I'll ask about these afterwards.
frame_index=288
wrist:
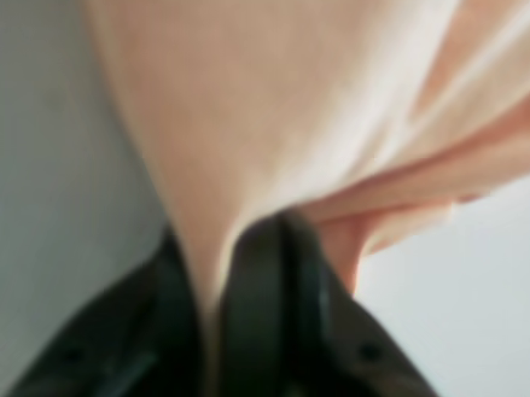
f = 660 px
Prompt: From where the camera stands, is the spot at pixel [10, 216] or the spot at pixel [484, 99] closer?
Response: the spot at pixel [10, 216]

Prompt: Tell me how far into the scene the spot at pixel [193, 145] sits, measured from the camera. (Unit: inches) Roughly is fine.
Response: approx. 4 inches

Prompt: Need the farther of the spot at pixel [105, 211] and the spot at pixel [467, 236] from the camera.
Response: the spot at pixel [467, 236]

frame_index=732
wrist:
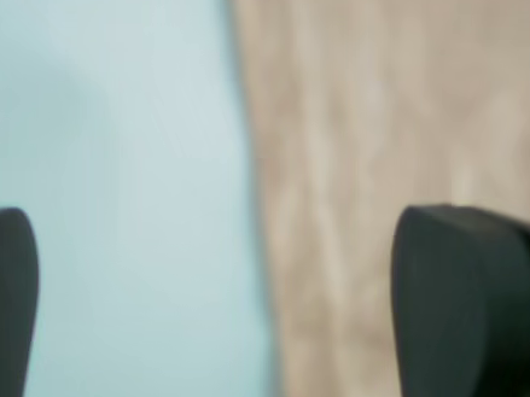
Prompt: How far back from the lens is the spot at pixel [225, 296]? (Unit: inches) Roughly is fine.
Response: approx. 8 inches

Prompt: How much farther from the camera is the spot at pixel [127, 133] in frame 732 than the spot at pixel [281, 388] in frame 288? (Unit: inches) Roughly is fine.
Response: 5 inches

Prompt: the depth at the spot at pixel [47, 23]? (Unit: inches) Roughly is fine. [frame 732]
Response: approx. 9 inches

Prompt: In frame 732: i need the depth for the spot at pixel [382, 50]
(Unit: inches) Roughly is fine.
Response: approx. 8 inches

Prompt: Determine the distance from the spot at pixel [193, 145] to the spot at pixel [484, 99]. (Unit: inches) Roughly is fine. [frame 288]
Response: approx. 2 inches

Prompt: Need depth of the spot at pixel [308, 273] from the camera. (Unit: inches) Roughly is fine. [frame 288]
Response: approx. 4 inches

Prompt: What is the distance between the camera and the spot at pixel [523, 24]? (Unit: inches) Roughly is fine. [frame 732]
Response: approx. 8 inches

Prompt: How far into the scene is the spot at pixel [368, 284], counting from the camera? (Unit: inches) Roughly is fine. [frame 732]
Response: approx. 8 inches

